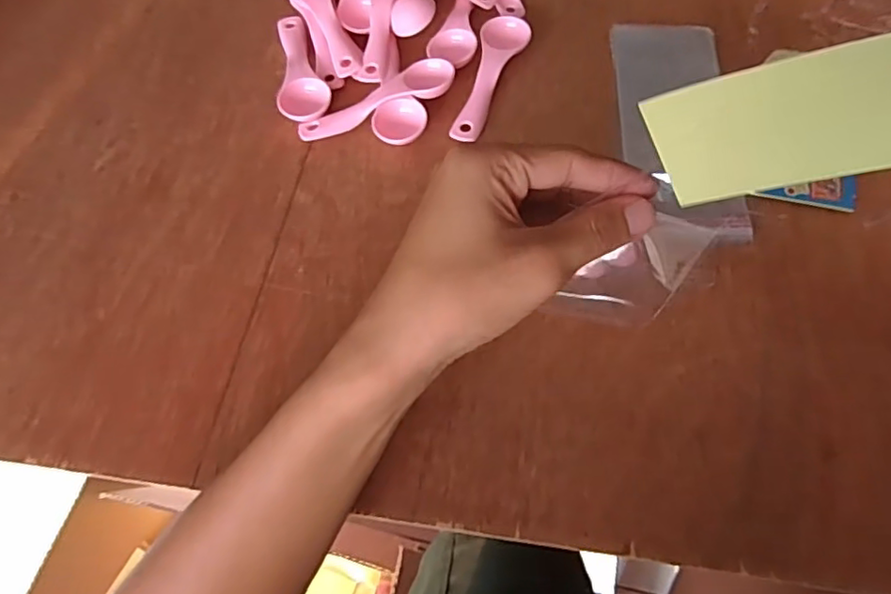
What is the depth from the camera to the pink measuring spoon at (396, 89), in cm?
41.0
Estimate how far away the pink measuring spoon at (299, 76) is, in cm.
43.8
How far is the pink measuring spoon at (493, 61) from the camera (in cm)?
42.2
